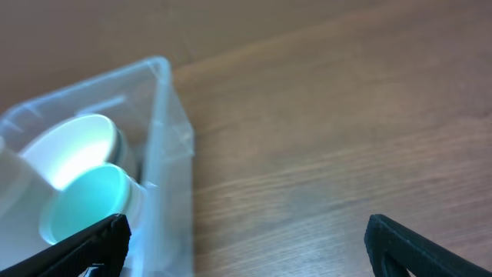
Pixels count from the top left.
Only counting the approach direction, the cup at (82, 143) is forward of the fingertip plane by 29.5 centimeters.
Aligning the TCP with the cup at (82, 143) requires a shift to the left.
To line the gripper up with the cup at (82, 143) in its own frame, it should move 26.9 centimeters to the left and 10.8 centimeters down.
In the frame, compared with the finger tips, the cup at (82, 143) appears higher.
